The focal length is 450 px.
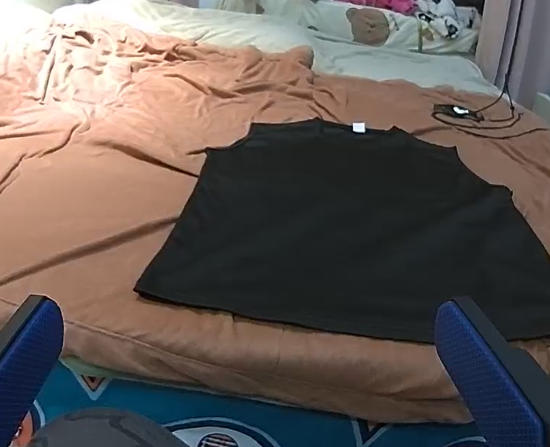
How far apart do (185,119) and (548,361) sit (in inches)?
27.88

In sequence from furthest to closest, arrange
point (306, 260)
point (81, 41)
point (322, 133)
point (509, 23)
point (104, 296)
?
point (509, 23)
point (81, 41)
point (322, 133)
point (306, 260)
point (104, 296)

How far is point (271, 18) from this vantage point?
1.47 m

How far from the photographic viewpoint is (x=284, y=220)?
520 mm

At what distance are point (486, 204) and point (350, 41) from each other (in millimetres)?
1344

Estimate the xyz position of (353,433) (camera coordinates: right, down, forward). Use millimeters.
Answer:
(78, 206, 400)

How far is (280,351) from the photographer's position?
356mm

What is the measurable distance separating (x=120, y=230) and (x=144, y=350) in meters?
0.17

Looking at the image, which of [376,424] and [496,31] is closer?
[376,424]

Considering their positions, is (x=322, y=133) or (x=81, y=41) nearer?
(x=322, y=133)

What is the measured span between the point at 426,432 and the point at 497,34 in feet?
5.66

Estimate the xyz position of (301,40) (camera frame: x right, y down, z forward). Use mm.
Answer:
(88, -566, 1309)

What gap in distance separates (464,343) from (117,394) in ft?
1.20

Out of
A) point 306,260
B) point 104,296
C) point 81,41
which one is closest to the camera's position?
point 104,296

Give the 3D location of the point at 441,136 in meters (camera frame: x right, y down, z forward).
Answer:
(0.345, -0.171, 0.864)

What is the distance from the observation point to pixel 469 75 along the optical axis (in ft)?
4.70

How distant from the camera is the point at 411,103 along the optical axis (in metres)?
1.01

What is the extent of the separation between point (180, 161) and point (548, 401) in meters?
0.61

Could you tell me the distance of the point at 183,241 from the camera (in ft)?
1.48

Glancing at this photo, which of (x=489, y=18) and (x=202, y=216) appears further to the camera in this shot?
(x=489, y=18)

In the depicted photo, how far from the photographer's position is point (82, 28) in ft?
3.30

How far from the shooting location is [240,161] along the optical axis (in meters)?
0.65

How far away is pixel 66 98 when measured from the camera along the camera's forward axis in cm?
81.8
